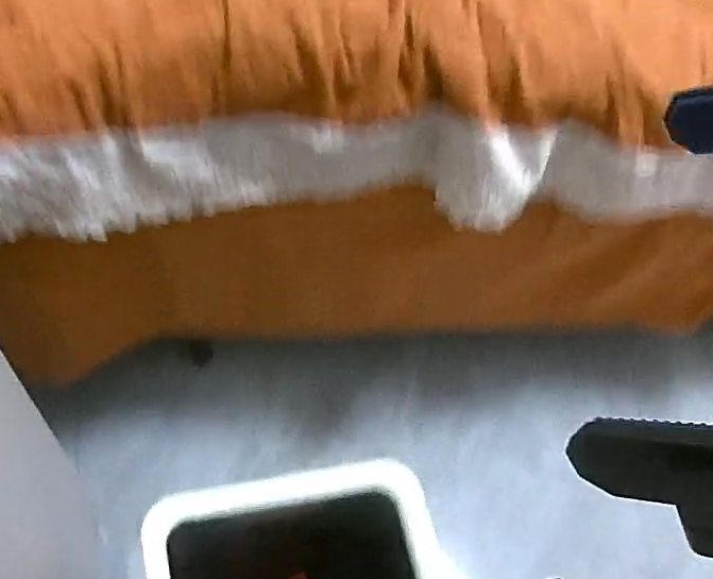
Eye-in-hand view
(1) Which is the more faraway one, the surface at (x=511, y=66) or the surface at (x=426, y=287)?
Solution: The surface at (x=426, y=287).
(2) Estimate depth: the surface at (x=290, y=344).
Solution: About 90cm.
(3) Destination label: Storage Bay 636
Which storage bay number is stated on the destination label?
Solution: The destination label states storage bay number 636.
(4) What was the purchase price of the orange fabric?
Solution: The price of the orange fabric cannot be determined from the photo.
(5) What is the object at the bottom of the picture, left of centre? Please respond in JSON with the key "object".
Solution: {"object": "white-rimmed container with a dark interior"}
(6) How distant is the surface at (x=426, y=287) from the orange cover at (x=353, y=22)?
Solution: About 32cm.
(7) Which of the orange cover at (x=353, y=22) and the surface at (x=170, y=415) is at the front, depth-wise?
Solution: The orange cover at (x=353, y=22).
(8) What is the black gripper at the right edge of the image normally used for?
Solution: Grasping and holding objects.
